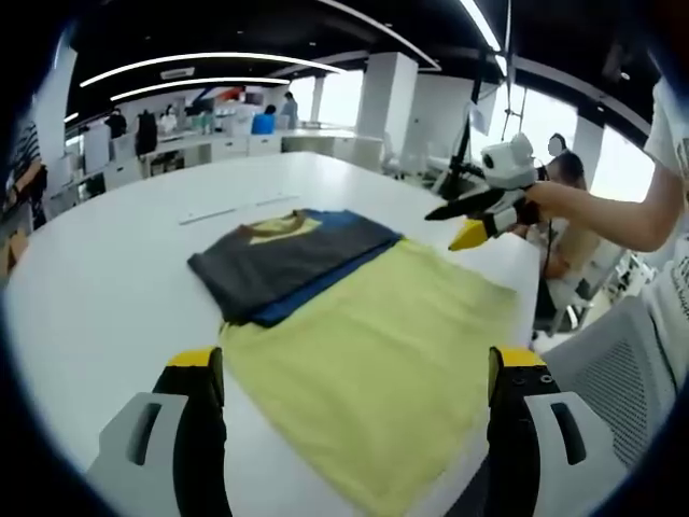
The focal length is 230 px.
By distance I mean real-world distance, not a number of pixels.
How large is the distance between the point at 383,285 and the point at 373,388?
150 millimetres

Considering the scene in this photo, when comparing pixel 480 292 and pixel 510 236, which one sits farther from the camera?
pixel 510 236

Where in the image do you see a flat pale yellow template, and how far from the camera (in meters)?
(377, 344), 0.224 meters

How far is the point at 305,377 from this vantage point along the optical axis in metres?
0.180

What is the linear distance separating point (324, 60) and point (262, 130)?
3.421 meters

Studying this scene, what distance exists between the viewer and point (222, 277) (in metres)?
0.259

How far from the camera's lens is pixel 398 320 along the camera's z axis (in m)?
0.256

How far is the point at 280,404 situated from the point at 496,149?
38.3 centimetres

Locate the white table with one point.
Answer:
[97,280]

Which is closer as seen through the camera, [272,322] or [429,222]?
[272,322]

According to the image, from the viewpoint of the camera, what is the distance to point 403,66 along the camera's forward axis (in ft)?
9.732

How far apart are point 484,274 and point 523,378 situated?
346 millimetres

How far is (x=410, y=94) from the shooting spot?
11.343ft

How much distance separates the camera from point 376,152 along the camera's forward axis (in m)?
3.184

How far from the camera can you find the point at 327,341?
21.8 centimetres

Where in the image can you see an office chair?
[630,366]

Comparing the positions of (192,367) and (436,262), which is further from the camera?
(436,262)

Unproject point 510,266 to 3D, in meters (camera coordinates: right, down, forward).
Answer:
(0.336, 0.024, 0.406)

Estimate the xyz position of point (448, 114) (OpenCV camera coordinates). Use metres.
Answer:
(1.812, -2.694, 3.507)

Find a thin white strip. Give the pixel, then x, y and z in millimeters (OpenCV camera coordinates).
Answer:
(236, 208), at (-258, -103, 447)

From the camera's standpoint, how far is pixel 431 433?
0.468ft

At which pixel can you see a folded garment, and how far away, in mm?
(282, 255), 320 mm
